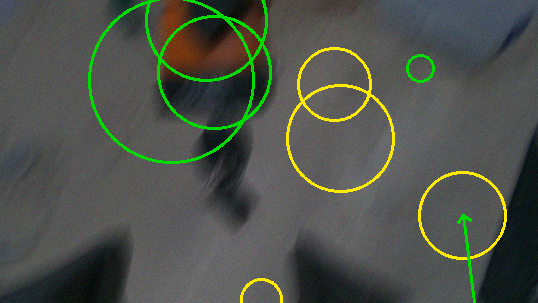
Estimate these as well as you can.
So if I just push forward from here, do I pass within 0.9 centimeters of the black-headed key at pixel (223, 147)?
No
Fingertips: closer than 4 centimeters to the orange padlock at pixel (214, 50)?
No
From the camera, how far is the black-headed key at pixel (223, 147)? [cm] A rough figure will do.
16 centimeters
